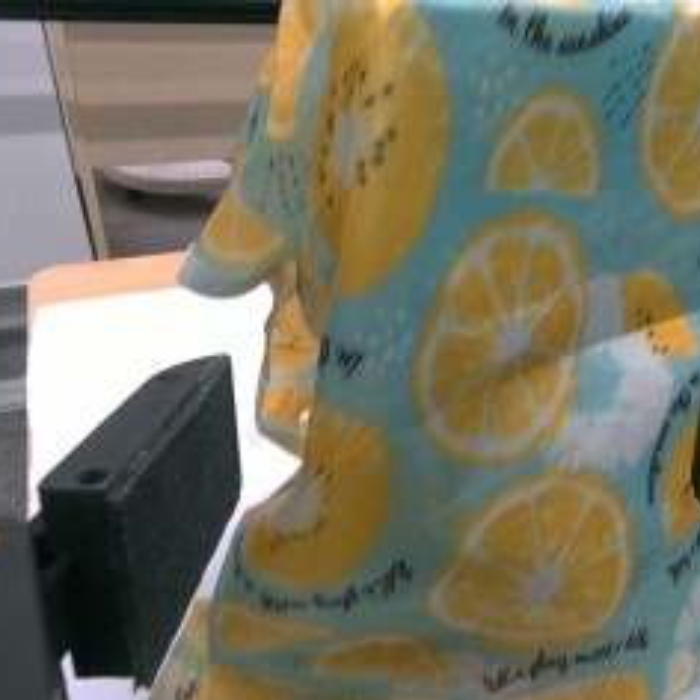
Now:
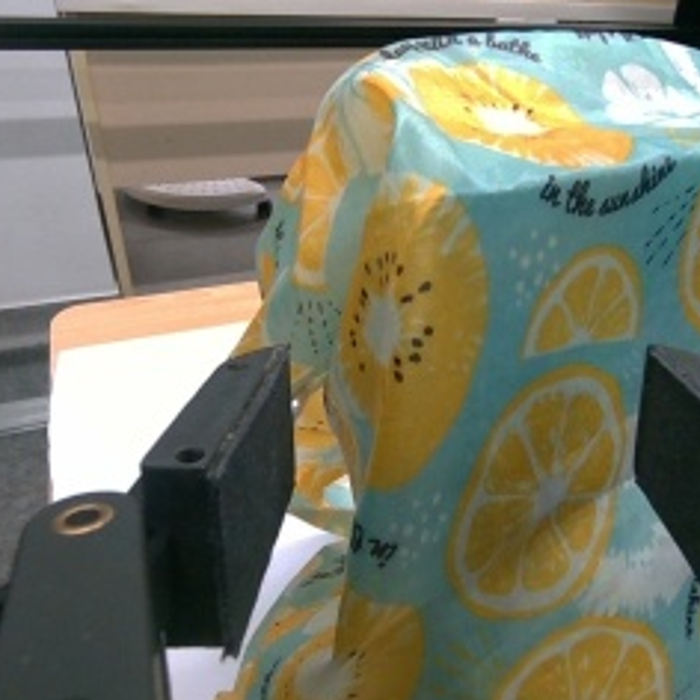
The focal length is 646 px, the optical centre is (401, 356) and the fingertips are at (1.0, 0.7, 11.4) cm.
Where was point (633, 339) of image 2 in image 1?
[593, 198]
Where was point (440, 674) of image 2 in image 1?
[408, 508]
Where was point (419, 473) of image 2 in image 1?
[383, 281]
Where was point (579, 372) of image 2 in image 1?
[541, 220]
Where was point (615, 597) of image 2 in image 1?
[578, 453]
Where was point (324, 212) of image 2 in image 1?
[295, 65]
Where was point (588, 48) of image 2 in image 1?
out of view
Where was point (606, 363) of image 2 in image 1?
[567, 218]
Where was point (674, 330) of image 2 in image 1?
[635, 197]
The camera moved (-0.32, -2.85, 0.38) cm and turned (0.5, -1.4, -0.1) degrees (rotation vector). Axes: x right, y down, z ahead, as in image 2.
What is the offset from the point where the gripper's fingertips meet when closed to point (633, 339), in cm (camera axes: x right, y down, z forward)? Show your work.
Same point in image 1: (593, 198)
Lens distortion: small
With the camera's turn undone = (593, 198) rotated by (-0.5, 1.4, 0.1) degrees = (610, 203)
Parallax in y = 203 − 339 = -136 px
Pixels from centre = 203 − 356 = -153 px
Depth = (focal length × move down − pixels from centre × move ahead) / parallax = (646 × (-2.85) − (-153) × 0.38) / (-136) = (-1841.1 − (-58.14)) / (-136) = -1782.96 / (-136) = 13.1 cm
Right of the camera = (x − centre x) × depth / focal length = (633 − 401) × 13.1 / 646 = 4.7 cm
Down from the camera = (y − centre y) × depth / focal length = (339 − 356) × 13.1 / 646 = -0.3 cm
From the fingertips = (right, down, depth) − fingertips = (4.7, -0.3, 13.1) − (1.0, 0.7, 11.4) = (3.7, -1.0, 1.7) cm
Would closing now pinch that exact spot? no
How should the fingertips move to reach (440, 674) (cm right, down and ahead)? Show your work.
Same point in image 1: (408, 508)
Lens distortion: small
With the camera's turn undone = (408, 508) rotated by (-0.5, 1.4, 0.1) degrees = (424, 514)
Parallax in y = 514 − 674 = -160 px
Pixels from centre = 514 − 356 = 158 px
Depth = (focal length × move down − pixels from centre × move ahead) / parallax = (646 × (-2.85) − 158 × 0.38) / (-160) = (-1841.1 − 60.04) / (-160) = -1901.14 / (-160) = 11.9 cm
Right of the camera = (x − centre x) × depth / focal length = (440 − 401) × 11.9 / 646 = 0.7 cm
Down from the camera = (y − centre y) × depth / focal length = (674 − 356) × 11.9 / 646 = 5.9 cm
From the fingertips = (right, down, depth) − fingertips = (0.7, 5.9, 11.9) − (1.0, 0.7, 11.4) = (-0.3, 5.2, 0.5) cm
Would closing now pinch that exact spot? no
